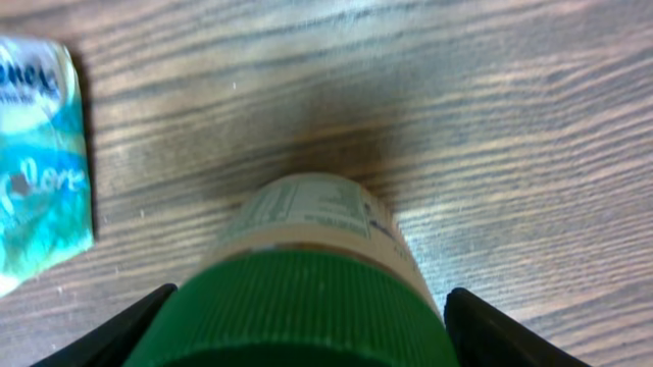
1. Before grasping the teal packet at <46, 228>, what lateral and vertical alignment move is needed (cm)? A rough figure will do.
In the wrist camera view, aligning the jaws with the teal packet at <46, 228> takes a move of 9 centimetres left and 1 centimetre up.
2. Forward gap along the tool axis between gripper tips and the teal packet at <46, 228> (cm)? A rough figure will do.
Projected onto the approach axis, the distance from the fingertips to the teal packet at <46, 228> comes to 2 centimetres.
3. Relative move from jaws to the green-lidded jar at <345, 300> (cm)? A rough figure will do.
Measured from the fingertips in the gripper frame, the green-lidded jar at <345, 300> lies 0 centimetres right, 3 centimetres up and 3 centimetres back.
